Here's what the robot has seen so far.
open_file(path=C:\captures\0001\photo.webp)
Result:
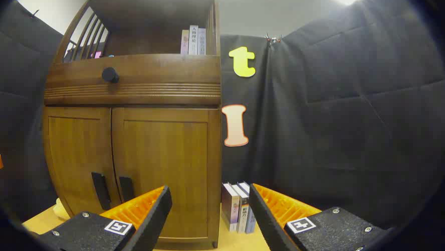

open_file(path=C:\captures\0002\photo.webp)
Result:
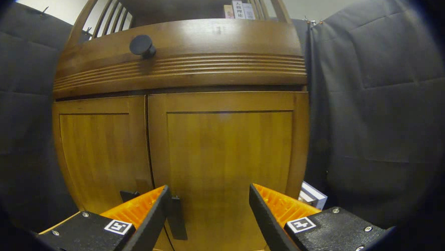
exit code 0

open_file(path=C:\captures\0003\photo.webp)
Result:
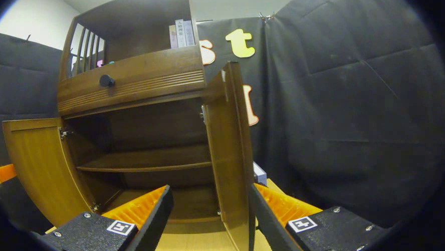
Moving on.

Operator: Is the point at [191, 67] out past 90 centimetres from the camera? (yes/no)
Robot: No
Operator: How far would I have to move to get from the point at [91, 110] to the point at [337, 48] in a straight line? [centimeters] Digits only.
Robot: 98.1
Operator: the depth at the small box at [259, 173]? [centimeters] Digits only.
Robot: 57.2
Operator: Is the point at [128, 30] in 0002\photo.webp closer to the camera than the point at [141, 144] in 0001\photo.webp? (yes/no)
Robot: Yes
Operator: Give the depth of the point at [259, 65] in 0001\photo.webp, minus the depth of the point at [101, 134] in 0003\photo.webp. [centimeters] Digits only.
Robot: 52.4
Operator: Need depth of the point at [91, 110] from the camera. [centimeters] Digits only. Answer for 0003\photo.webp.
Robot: 37.9
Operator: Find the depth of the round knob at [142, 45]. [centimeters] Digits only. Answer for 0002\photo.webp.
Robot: 19.4
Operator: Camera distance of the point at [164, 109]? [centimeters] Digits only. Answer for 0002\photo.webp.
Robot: 23.7
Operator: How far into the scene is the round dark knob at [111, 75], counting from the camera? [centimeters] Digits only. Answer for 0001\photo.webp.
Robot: 29.4
